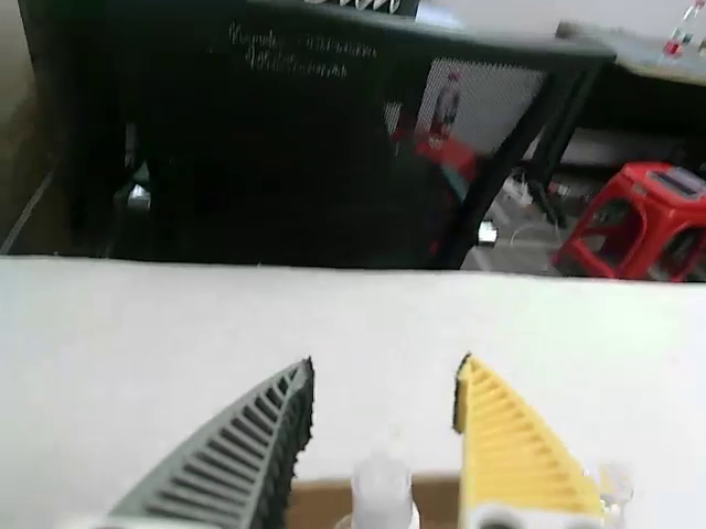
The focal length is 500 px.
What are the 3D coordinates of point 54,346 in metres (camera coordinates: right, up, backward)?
(-0.188, -0.057, -0.331)

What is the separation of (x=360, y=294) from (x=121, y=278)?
0.613ft

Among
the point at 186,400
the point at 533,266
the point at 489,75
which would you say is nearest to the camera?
the point at 186,400

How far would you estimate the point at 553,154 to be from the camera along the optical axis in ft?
6.309

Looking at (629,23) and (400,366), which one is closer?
(400,366)

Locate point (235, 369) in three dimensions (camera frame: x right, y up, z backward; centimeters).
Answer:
(-7.3, -7.6, -34.4)

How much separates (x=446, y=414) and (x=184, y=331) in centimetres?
19.3

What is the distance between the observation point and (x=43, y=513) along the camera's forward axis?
25.8 centimetres

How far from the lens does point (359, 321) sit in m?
0.397

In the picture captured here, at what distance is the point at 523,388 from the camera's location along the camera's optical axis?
0.352 metres

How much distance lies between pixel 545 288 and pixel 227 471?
395 mm

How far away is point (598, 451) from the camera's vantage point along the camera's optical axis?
0.327 metres

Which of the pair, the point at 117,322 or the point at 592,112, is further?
the point at 592,112

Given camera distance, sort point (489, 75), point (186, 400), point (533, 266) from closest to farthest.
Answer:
point (186, 400) → point (489, 75) → point (533, 266)

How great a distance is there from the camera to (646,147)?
2.046 m

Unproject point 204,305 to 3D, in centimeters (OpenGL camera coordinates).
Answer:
(-10.4, -3.5, -38.0)

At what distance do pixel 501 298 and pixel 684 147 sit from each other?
6.615ft

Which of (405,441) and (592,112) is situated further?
(592,112)

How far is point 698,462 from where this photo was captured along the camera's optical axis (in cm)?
34.0

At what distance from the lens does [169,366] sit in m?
0.335

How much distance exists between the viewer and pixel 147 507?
0.080 m

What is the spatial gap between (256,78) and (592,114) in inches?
69.20
